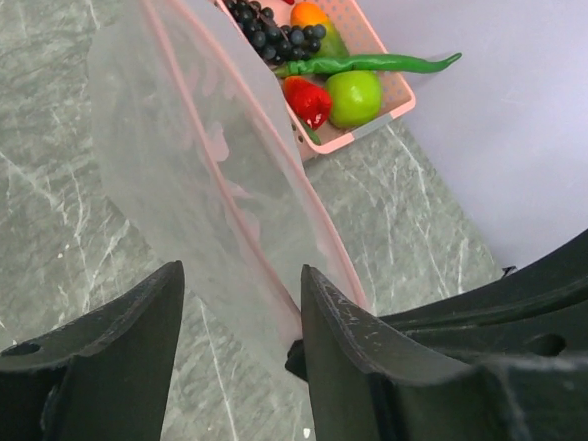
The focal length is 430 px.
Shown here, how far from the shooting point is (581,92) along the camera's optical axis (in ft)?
1.768

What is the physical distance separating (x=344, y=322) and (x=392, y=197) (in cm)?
55.3

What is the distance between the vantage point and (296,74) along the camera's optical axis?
1.856 feet

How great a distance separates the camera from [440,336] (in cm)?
14.1

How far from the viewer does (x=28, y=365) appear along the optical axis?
5.8cm

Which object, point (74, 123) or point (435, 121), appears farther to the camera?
point (435, 121)

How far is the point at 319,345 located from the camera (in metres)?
0.103

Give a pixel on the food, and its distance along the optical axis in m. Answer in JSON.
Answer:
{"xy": [355, 99], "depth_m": 0.552}

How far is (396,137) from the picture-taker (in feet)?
2.216

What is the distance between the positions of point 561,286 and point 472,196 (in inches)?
23.53

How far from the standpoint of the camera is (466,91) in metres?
0.626

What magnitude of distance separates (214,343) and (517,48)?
511 millimetres

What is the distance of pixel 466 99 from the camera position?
633mm

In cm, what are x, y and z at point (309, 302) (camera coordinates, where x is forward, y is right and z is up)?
(12.1, 0.4, -2.3)

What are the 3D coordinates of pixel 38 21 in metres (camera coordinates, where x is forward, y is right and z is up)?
(0.436, -0.272, 0.212)

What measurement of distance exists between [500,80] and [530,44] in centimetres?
5.4

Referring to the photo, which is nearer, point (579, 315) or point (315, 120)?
point (579, 315)

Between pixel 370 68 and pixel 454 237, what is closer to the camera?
pixel 370 68

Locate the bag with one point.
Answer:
(178, 150)
